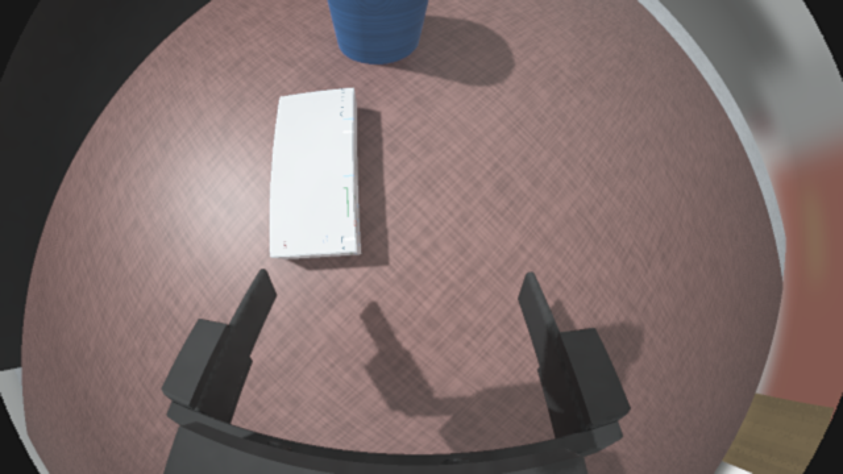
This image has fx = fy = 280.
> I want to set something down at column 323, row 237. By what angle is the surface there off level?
0 deg.
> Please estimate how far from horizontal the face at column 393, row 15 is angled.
87 deg.
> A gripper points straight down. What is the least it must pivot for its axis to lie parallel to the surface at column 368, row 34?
3 deg.
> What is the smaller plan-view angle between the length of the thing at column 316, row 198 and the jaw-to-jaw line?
85 deg.
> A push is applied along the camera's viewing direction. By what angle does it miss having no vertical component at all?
81 deg.
